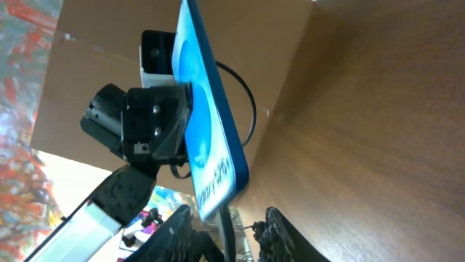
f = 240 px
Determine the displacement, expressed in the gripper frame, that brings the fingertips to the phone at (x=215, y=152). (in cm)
0.8 cm left; 0.7 cm up; 4.0 cm forward
